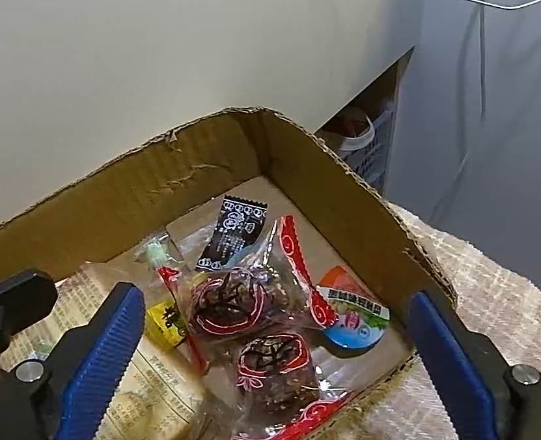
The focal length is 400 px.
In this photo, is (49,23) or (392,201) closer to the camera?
(49,23)

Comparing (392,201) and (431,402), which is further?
(392,201)

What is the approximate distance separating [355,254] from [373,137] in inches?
18.48

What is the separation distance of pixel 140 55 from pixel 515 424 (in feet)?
0.941

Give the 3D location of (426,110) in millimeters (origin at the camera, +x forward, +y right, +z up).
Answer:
(666, 282, 193)

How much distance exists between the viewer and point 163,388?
160mm

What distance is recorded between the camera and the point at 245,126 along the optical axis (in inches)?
9.55

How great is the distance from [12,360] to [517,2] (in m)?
0.646

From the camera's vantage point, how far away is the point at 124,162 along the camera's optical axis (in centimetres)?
22.0

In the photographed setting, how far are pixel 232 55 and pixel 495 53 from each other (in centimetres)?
42.0

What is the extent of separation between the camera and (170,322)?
0.703 feet

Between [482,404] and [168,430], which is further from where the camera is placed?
[168,430]

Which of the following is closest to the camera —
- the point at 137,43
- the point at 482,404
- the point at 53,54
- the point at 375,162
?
the point at 482,404

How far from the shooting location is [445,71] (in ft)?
1.913

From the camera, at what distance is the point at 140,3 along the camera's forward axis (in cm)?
23.1

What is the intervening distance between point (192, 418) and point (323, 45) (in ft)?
1.266

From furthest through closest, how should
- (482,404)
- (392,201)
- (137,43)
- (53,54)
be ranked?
(392,201) > (137,43) > (53,54) > (482,404)

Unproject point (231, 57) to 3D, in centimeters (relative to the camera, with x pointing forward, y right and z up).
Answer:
(32.3, -3.4, 13.8)

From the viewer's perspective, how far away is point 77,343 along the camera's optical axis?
86 mm

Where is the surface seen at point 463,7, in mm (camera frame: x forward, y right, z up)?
(481, 285, 306)

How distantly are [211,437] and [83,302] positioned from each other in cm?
9.3

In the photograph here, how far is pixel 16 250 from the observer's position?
209 mm

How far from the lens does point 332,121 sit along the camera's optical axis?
0.651 metres
